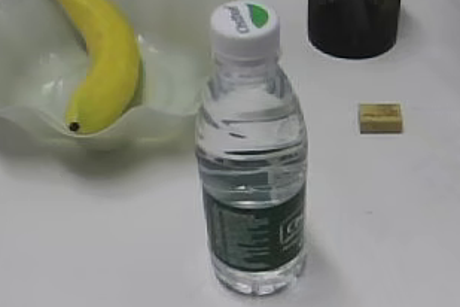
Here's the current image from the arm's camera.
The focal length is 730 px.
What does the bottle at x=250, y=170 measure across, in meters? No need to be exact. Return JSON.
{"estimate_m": 0.06}
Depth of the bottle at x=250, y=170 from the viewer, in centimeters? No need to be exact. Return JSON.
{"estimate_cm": 37}
